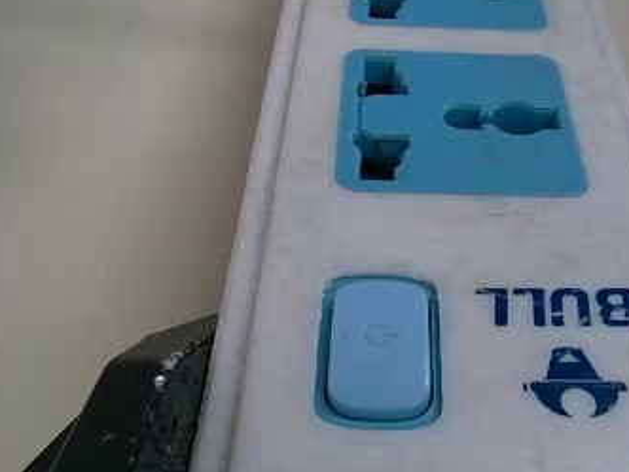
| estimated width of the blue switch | 11 mm |
